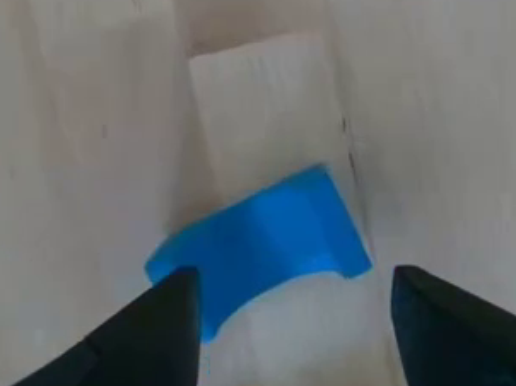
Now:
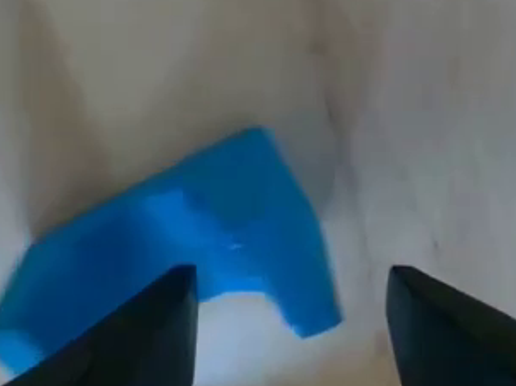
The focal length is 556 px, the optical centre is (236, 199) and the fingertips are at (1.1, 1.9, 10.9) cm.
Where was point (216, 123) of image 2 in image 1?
[293, 162]
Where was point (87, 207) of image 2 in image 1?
[206, 216]
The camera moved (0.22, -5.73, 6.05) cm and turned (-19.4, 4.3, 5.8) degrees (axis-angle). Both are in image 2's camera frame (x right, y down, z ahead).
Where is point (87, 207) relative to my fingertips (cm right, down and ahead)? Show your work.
In image 1: (206, 216)
Lens distortion: small
Without the rotation = (206, 216) rotated by (19.4, -4.3, -5.8) degrees = (153, 27)
Shift in y = 27 − 207 = -180 px
Pixels from centre = 27 − 199 = -172 px
Depth = (focal length × move down − pixels from centre × move ahead) / shift = (556 × (-5.73) − (-172) × 6.05) / (-180) = (-3185.88 − (-1040.6)) / (-180) = -2145.28 / (-180) = 11.9 cm
Right of the camera = (x − centre x) × depth / focal length = (87 − 236) × 11.9 / 556 = -3.2 cm
Down from the camera = (y − centre y) × depth / focal length = (207 − 199) × 11.9 / 556 = 0.2 cm
From the fingertips = (right, down, depth) − fingertips = (-3.2, 0.2, 11.9) − (1.1, 1.9, 10.9) = (-4.3, -1.7, 1.0) cm
Between the fingers? no
